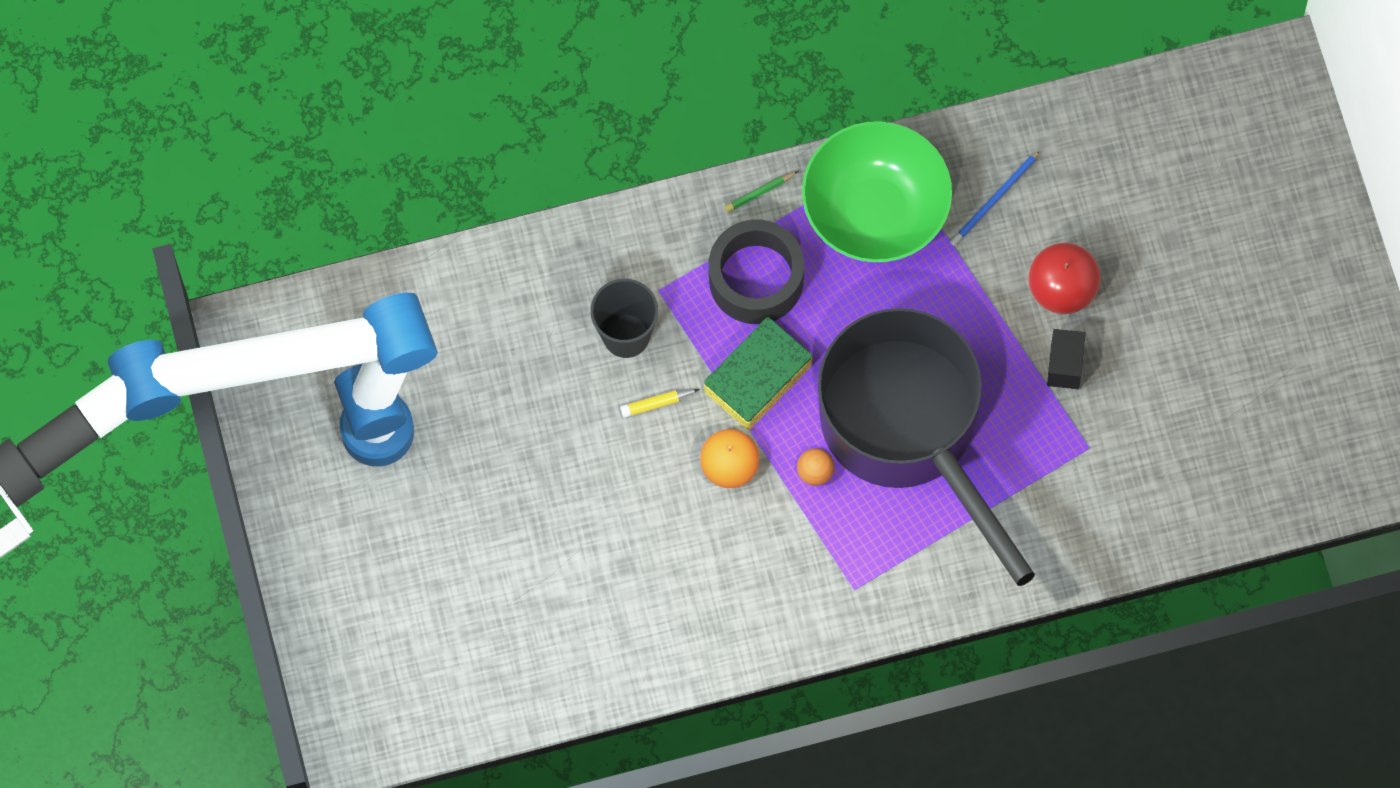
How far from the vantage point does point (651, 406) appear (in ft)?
18.277

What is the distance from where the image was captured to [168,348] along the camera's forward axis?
6.567 metres

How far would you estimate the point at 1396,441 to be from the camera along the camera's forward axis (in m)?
5.559

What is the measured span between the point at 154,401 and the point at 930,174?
87.7 cm

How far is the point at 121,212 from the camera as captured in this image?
21.731 ft

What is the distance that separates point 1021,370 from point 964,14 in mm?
1195

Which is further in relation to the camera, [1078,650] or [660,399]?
[1078,650]

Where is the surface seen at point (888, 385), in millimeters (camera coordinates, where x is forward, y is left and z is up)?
(5580, -199, 9)

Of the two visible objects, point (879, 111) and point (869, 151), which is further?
point (879, 111)

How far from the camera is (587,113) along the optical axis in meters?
6.657

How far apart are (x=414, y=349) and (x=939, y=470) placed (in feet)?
1.896

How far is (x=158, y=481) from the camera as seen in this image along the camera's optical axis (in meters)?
6.513

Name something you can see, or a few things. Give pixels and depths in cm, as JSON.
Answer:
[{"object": "pen", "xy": [994, 199], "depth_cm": 564.0}, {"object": "marker", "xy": [655, 402], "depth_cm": 557.0}]

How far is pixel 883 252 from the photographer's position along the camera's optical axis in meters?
5.612

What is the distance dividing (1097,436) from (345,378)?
796mm

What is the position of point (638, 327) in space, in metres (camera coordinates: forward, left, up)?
(5.606, 0.065, 0.071)

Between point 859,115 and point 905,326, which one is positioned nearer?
point 905,326

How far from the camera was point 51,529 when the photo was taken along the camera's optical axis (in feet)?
21.310
